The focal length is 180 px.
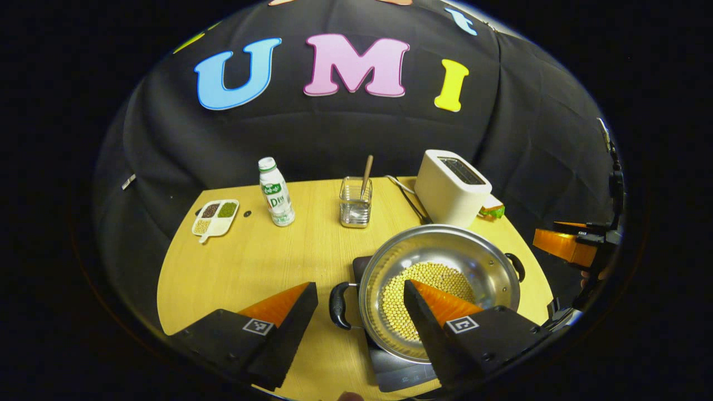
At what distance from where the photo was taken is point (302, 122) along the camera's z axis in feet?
1.823

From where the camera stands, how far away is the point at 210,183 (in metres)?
0.578

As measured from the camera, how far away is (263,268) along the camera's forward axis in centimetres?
35.1

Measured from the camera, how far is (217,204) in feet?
1.588

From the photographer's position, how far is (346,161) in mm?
691

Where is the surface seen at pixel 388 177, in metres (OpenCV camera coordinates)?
(0.127, -0.112, 0.664)

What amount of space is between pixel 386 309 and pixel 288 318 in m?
0.194

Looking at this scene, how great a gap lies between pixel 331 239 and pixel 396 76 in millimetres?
644

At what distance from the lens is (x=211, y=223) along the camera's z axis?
418mm

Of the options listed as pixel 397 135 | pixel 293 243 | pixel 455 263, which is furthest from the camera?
pixel 397 135

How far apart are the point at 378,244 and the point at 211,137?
71.0cm

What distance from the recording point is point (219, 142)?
0.485 meters

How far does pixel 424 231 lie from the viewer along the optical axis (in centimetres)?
26.9

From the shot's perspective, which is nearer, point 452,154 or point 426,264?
point 426,264

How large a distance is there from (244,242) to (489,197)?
0.753 metres

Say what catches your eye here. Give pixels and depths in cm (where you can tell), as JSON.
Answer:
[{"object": "pot", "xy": [451, 277], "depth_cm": 27.1}, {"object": "toaster", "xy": [452, 186], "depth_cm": 37.9}, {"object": "cooktop", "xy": [399, 373]}]

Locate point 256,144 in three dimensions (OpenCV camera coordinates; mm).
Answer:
(-365, -250, 555)

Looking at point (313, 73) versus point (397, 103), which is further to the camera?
point (397, 103)
